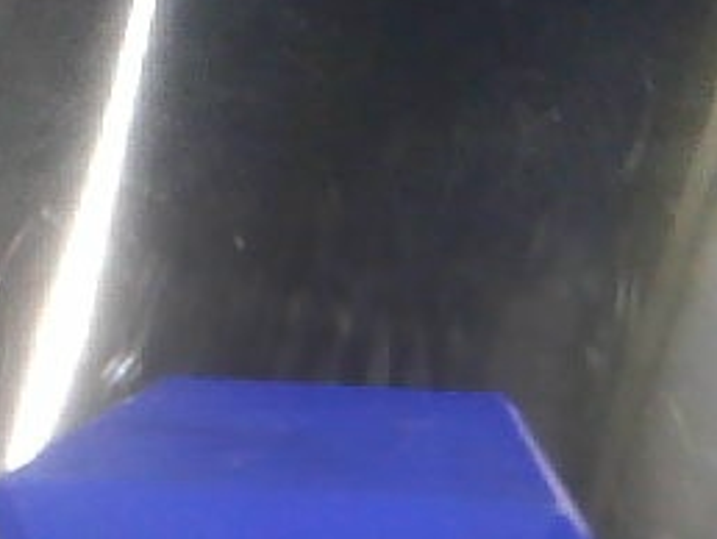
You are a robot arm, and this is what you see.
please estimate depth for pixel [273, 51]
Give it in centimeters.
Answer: Around 31.6 cm
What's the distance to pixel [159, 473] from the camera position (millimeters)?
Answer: Around 98 mm
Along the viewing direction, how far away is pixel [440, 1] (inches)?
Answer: Around 12.7 in
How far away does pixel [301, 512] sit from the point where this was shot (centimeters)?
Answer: Around 8.9 cm
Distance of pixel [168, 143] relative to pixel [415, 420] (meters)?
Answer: Around 0.199 m
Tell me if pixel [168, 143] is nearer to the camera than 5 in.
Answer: No
